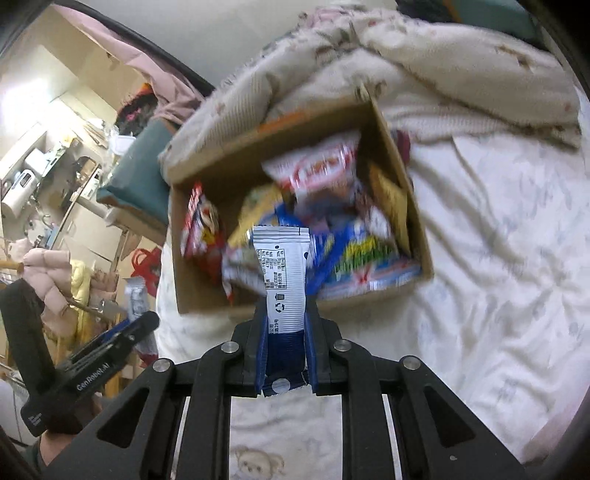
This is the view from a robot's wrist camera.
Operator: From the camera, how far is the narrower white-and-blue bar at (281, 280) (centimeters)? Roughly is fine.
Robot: 11 centimeters
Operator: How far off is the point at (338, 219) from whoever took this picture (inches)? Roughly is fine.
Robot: 10 inches
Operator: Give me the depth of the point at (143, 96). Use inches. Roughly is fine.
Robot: 30 inches
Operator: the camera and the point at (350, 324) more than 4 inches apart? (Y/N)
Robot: Y
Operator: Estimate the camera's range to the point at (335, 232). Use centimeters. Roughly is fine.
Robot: 22 centimeters
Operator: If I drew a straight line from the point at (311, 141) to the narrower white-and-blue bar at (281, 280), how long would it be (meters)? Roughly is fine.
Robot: 0.19 meters
